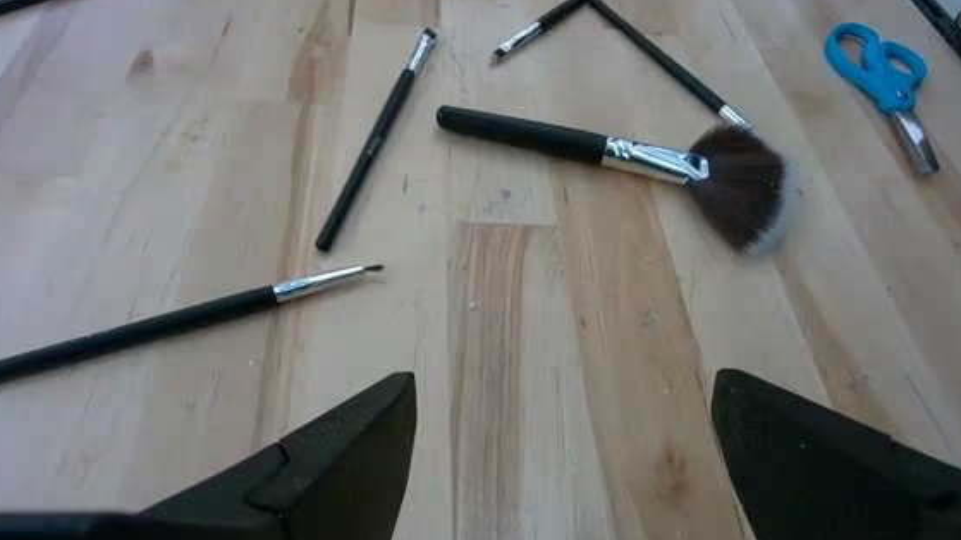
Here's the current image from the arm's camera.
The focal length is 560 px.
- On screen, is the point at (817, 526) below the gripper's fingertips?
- Yes.
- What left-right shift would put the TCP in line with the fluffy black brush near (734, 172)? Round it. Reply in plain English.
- It comes to 8 cm to the right.
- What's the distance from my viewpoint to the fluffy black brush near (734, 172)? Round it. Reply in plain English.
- The fluffy black brush near (734, 172) sits about 23 cm away.
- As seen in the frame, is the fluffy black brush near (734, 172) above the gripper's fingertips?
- Yes.
